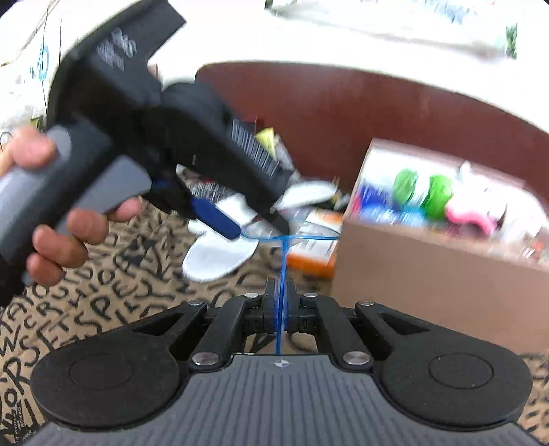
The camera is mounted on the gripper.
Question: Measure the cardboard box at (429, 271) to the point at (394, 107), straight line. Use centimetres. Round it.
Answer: I'd say 30 centimetres.

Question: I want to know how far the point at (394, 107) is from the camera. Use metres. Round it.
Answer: About 0.35 metres.

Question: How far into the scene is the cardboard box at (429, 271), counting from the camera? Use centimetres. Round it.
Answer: Its depth is about 17 centimetres.

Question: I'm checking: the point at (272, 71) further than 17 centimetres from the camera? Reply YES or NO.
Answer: YES

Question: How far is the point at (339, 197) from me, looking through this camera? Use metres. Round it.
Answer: I'd say 0.42 metres.

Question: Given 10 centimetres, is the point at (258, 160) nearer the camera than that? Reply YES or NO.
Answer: NO

